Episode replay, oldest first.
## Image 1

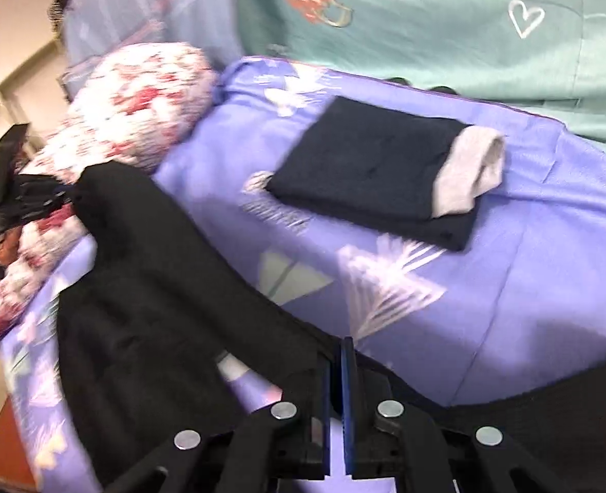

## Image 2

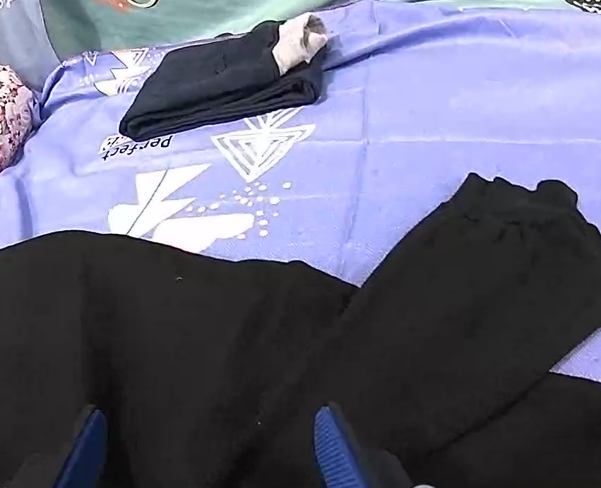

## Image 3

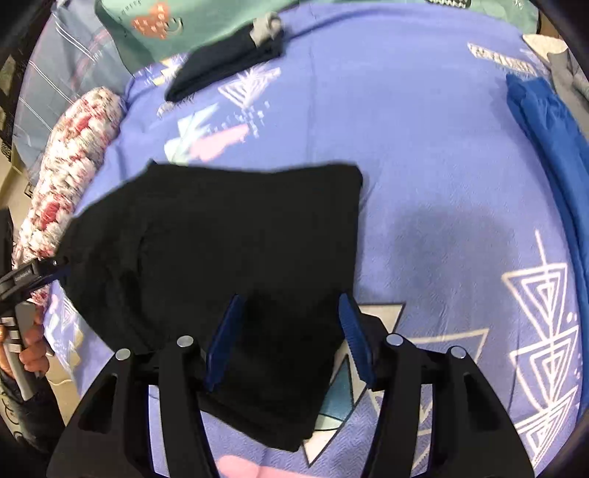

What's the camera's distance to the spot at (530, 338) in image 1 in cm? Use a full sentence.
The spot at (530, 338) in image 1 lies at roughly 20.5 cm from the camera.
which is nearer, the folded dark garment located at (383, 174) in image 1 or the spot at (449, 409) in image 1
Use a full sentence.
The folded dark garment located at (383, 174) in image 1 and the spot at (449, 409) in image 1 differ in depth, and the closer of them is the spot at (449, 409) in image 1.
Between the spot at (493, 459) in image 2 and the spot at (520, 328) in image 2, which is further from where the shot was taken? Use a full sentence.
Ranking the spot at (520, 328) in image 2 and the spot at (493, 459) in image 2 by depth, the farther comes out as the spot at (520, 328) in image 2.
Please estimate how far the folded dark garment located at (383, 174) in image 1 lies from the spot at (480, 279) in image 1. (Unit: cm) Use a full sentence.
In the real scene, the folded dark garment located at (383, 174) in image 1 and the spot at (480, 279) in image 1 are separated by 13.5 cm, point to point.
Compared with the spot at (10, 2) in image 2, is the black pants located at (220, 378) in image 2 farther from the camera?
no
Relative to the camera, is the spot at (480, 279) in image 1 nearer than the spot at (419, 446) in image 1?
no
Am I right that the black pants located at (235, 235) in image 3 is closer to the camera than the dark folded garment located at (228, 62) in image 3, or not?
yes
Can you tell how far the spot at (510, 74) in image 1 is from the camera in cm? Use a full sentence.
The image puts the spot at (510, 74) in image 1 at a depth of 29.8 cm.
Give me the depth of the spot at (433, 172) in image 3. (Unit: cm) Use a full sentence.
The spot at (433, 172) in image 3 sits 14.6 cm from the camera.
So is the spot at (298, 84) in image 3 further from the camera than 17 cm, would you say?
yes
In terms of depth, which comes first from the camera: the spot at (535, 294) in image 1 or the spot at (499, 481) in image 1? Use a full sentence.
Weighing the spot at (535, 294) in image 1 against the spot at (499, 481) in image 1 for camera distance, the nearer is the spot at (499, 481) in image 1.
